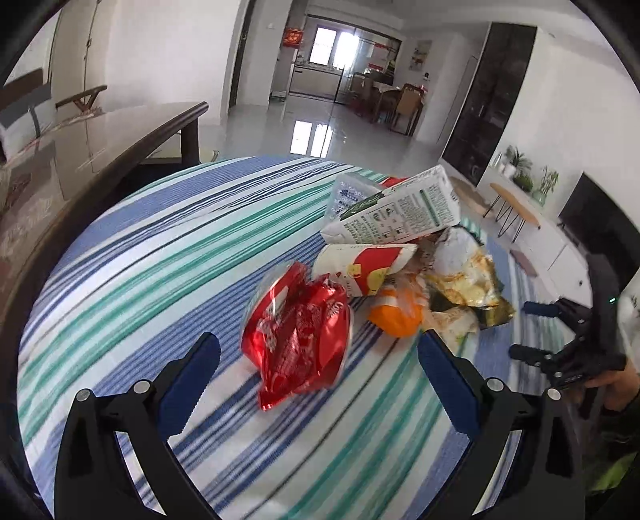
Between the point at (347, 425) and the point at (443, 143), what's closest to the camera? point at (347, 425)
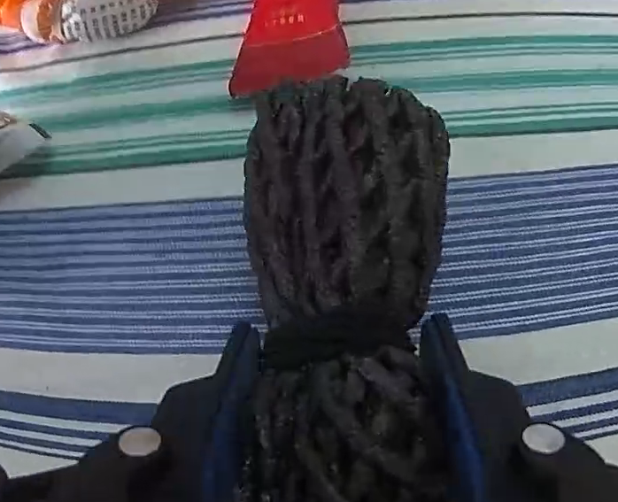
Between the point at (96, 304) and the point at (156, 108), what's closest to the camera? point at (96, 304)
